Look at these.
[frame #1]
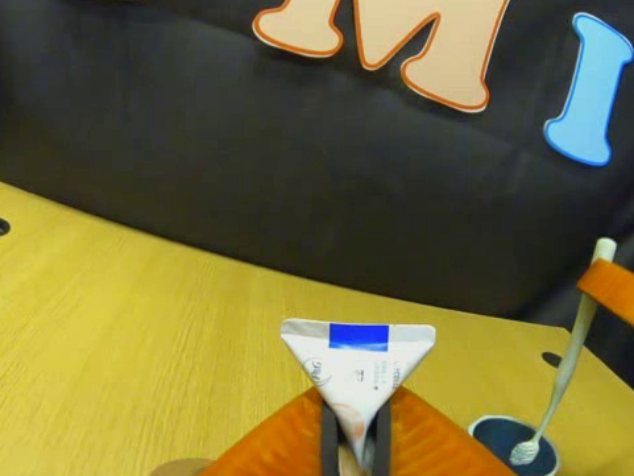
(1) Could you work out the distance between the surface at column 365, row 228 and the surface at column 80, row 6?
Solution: 0.550 metres.
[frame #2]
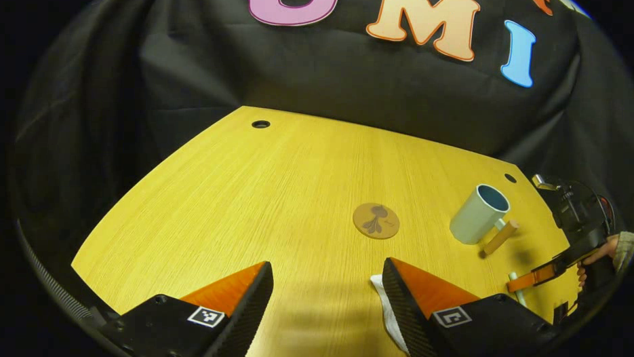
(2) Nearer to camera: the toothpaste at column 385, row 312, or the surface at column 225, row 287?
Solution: The surface at column 225, row 287.
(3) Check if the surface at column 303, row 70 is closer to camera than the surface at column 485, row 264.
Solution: No.
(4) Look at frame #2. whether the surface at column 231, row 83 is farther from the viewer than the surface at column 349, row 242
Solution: Yes.
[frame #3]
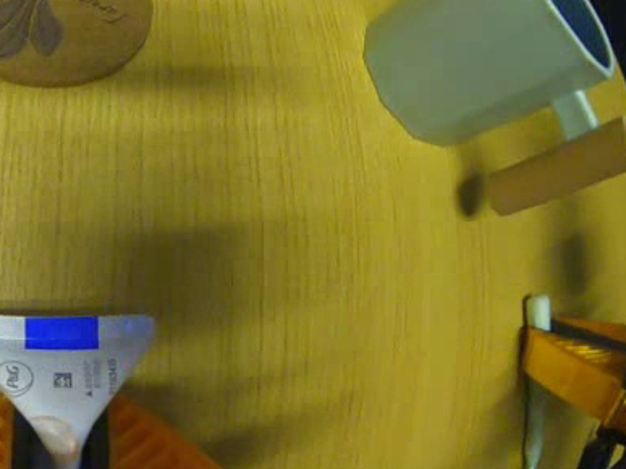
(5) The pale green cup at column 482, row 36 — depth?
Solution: 0.199 metres.
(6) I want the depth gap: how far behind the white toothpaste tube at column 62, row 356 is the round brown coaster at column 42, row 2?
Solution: 0.035 metres.
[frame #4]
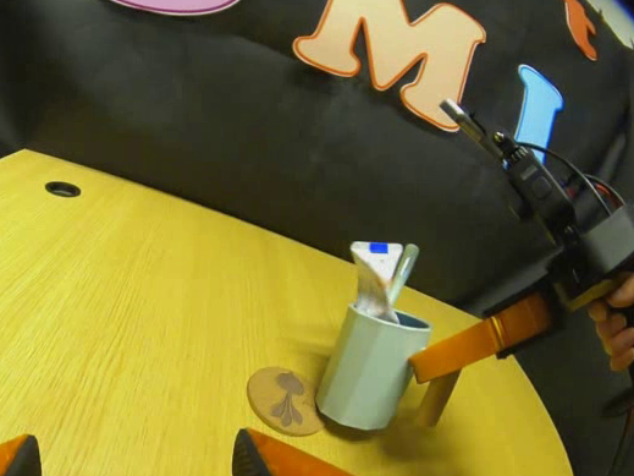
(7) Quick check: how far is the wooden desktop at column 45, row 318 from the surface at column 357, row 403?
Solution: 0.283 metres.
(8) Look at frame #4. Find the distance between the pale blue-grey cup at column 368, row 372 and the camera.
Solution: 0.317 metres.
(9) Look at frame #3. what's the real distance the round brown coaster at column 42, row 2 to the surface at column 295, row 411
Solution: 0.198 metres.
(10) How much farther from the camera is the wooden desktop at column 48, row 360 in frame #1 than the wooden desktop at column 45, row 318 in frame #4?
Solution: 0.039 metres.
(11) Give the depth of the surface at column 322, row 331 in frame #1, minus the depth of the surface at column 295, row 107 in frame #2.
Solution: -0.532 metres.
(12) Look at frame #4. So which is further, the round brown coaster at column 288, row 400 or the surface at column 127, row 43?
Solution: The surface at column 127, row 43.
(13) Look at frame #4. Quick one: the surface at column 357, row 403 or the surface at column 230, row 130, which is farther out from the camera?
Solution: The surface at column 230, row 130.
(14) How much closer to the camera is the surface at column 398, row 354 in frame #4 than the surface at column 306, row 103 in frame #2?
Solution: 0.345 metres.
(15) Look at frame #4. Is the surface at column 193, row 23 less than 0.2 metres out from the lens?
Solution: No.
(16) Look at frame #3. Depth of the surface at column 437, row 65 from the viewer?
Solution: 0.225 metres.
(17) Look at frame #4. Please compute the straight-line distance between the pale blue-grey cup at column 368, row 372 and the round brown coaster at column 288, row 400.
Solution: 0.083 metres.
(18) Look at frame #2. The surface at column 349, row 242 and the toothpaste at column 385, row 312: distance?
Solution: 0.138 metres.
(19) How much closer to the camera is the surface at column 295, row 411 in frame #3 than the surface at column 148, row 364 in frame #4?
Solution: 0.093 metres.
